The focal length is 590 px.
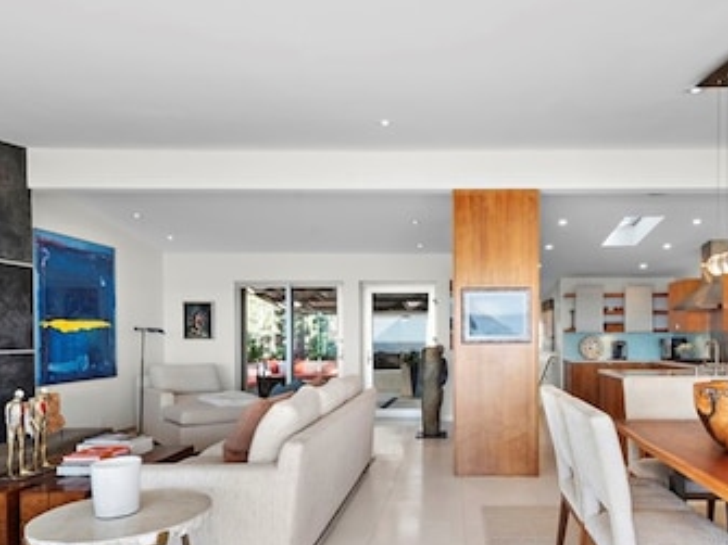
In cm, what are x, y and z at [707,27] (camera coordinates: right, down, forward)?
(164, -115, 271)

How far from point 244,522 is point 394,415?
18.3ft

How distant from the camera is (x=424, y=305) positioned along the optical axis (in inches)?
315

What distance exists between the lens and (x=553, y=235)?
7.25m

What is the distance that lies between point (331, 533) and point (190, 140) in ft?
10.2

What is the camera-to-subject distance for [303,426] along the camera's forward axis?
310cm

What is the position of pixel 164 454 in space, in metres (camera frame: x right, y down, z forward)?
(-1.29, 1.23, 4.00)

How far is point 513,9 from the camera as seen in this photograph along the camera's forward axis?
2.68 m

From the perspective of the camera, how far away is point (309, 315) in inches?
326

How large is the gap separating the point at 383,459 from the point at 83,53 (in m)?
3.87

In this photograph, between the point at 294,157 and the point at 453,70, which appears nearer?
the point at 453,70

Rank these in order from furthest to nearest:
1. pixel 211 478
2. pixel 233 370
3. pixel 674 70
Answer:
pixel 233 370, pixel 674 70, pixel 211 478

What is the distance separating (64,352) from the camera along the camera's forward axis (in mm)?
6249

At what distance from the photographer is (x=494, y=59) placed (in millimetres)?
3176

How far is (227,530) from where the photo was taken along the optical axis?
8.56ft

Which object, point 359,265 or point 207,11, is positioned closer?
point 207,11

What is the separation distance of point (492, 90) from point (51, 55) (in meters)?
2.37

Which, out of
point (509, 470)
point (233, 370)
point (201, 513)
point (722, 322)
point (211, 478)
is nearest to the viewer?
point (201, 513)

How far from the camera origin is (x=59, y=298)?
20.6ft

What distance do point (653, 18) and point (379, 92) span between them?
5.21 ft

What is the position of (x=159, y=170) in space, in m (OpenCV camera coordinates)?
(-1.58, -0.78, 5.15)

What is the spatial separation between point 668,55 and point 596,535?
2451 mm

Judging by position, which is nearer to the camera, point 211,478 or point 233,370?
point 211,478
